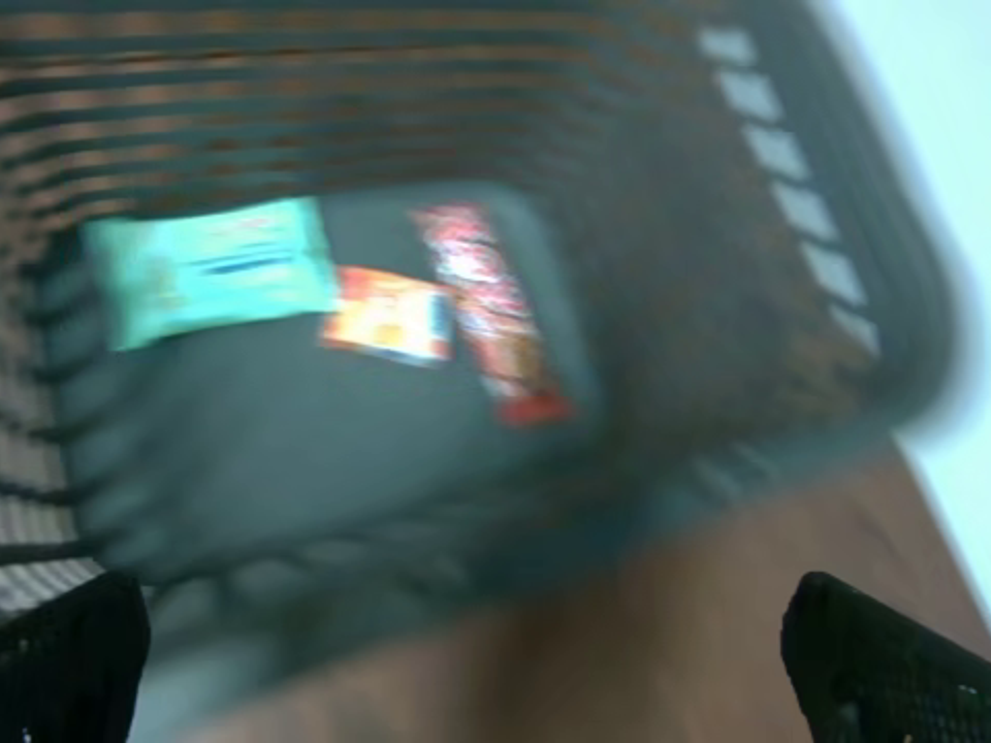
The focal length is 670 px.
quick check: the pale green packet left or right of the tool tip left
How far forward, along the gripper's axis, is the basket at <271, 465> from the tips of the jaws? Report lengths in metres. Number only. 0.276
Is the basket at <271, 465> left or right of the robot hand? left
